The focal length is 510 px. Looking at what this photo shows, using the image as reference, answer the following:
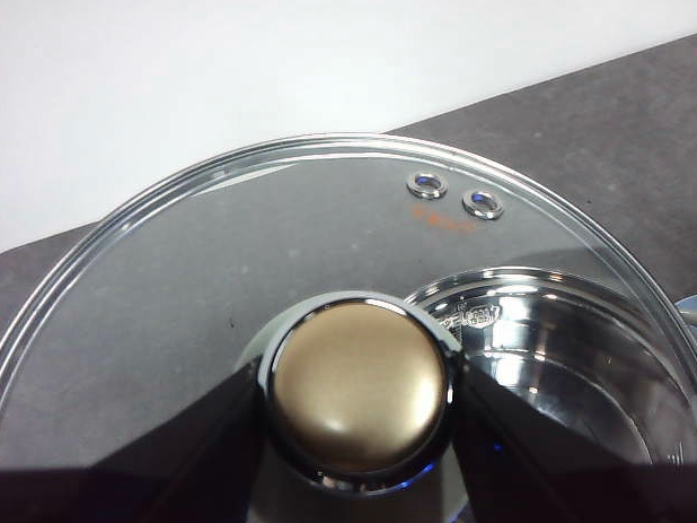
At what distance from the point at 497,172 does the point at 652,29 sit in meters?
0.872

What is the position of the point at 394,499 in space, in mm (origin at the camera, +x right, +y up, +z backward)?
(10, -50, -107)

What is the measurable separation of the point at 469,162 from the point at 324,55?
0.589 meters

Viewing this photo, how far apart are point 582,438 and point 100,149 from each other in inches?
29.80

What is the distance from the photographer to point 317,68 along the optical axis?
0.733 meters

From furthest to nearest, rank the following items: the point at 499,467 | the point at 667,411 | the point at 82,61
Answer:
1. the point at 82,61
2. the point at 667,411
3. the point at 499,467

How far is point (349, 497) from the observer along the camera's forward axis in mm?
101

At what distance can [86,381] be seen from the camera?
0.568ft

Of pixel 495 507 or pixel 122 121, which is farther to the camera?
pixel 122 121

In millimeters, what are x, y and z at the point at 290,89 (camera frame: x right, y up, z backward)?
(-83, 247, -742)

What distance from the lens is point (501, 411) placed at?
0.096m

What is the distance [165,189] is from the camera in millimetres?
191

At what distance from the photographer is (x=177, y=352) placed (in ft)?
0.591

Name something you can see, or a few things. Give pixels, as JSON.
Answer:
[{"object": "glass lid", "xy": [193, 277]}]

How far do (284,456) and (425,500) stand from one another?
0.032 metres

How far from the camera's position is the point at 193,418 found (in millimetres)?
96

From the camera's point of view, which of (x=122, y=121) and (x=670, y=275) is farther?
(x=122, y=121)

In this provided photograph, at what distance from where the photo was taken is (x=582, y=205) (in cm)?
64.5
